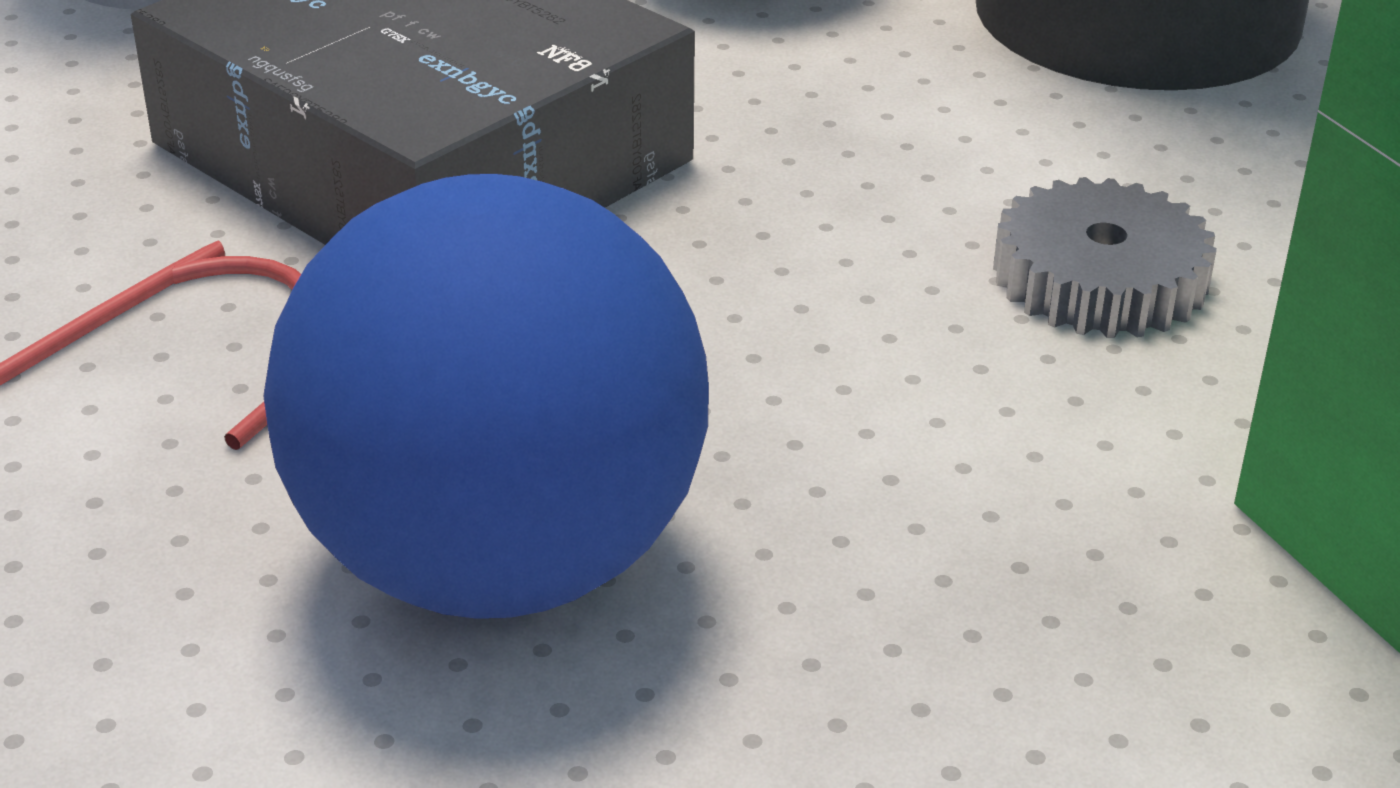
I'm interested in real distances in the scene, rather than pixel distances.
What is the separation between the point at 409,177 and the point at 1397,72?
17.3 centimetres

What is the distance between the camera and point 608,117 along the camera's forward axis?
0.412 m

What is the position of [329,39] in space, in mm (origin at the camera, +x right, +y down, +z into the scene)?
(-73, -70, 415)

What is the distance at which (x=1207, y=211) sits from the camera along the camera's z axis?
426 millimetres

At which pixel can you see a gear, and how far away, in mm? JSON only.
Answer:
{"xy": [1104, 257], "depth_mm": 394}

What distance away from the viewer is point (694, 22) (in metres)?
0.489

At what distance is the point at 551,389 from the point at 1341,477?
0.125 meters

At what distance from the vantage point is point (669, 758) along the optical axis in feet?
1.003

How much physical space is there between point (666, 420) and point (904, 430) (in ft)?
0.258

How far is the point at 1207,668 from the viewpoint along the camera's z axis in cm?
32.2

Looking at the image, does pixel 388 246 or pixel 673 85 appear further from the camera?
pixel 673 85

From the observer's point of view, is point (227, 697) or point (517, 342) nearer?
point (517, 342)

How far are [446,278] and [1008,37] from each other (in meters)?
0.226

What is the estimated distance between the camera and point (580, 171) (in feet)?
1.354

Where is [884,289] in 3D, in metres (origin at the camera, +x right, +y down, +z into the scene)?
(0.035, -0.020, 0.403)

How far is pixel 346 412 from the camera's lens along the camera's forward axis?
0.953ft

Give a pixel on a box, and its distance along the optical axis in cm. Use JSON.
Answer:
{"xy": [414, 96], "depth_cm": 39.7}

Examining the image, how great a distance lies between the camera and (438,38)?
41.5cm

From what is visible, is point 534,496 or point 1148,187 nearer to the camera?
point 534,496
